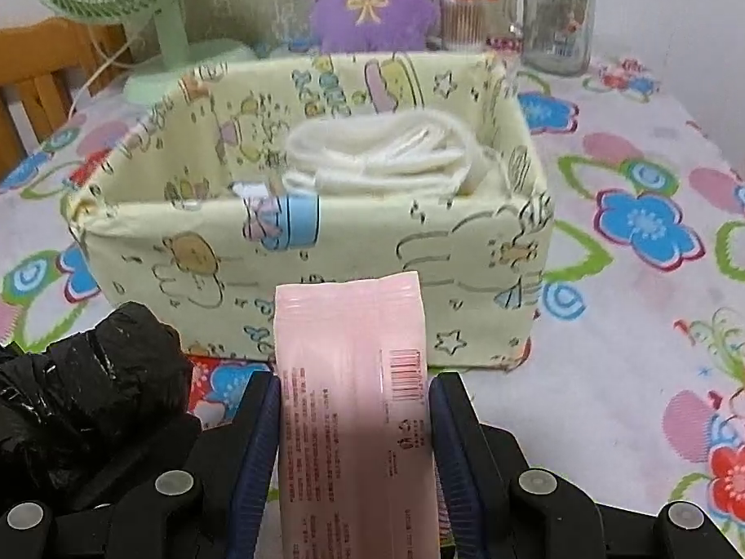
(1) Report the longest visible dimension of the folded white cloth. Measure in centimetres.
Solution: about 7 cm
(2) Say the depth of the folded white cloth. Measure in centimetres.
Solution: about 17 cm
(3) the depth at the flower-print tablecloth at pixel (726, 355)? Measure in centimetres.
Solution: about 21 cm
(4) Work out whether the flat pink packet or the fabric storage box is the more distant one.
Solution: the fabric storage box
